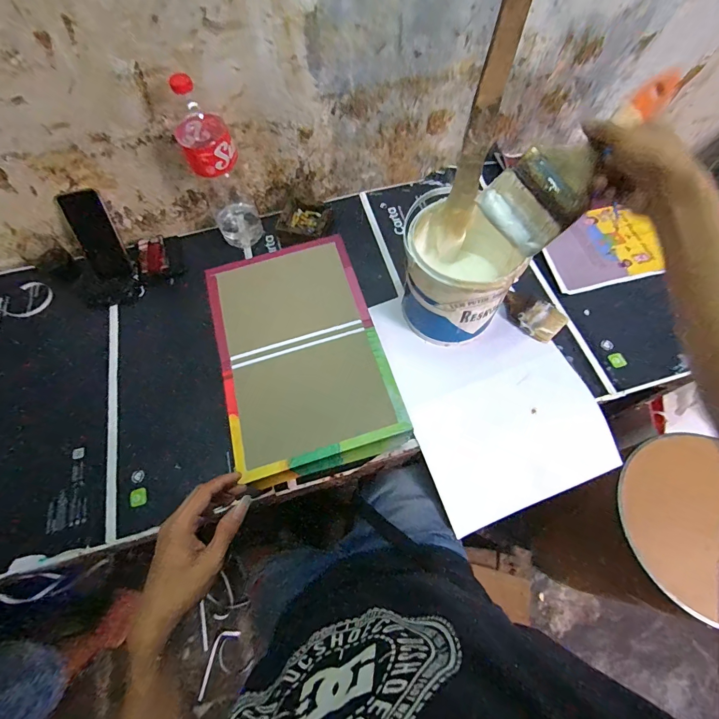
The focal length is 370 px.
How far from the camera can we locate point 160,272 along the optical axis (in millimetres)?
764

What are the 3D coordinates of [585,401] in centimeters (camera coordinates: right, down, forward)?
(37.8, 7.1, 61.5)

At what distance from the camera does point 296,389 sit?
2.516 feet

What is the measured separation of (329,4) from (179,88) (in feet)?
0.87

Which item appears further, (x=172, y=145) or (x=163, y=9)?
(x=172, y=145)

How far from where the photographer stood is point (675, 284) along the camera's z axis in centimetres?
33.0

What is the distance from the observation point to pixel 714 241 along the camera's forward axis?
302 mm

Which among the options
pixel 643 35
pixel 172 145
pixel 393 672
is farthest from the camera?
pixel 643 35

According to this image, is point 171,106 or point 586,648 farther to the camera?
point 586,648

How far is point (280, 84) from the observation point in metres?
0.64

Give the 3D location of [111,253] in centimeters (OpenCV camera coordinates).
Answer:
(-51.3, -21.9, 76.2)

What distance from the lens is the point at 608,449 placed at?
1.983 feet

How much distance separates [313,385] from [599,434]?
52.4 cm

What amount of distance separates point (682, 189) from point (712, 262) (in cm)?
7.2

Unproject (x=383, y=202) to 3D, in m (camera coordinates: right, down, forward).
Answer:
(0.056, -0.360, 0.844)

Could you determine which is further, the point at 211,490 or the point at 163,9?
the point at 163,9

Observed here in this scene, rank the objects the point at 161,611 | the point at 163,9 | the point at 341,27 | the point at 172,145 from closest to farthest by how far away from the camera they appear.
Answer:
the point at 161,611 < the point at 163,9 < the point at 341,27 < the point at 172,145

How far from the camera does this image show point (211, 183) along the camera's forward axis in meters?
0.75

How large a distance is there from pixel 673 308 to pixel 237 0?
69.4 cm

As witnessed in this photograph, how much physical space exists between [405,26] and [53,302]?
84.6cm

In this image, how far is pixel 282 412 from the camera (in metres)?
0.77

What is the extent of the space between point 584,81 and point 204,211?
872 millimetres

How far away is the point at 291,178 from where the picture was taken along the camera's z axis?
2.608 ft
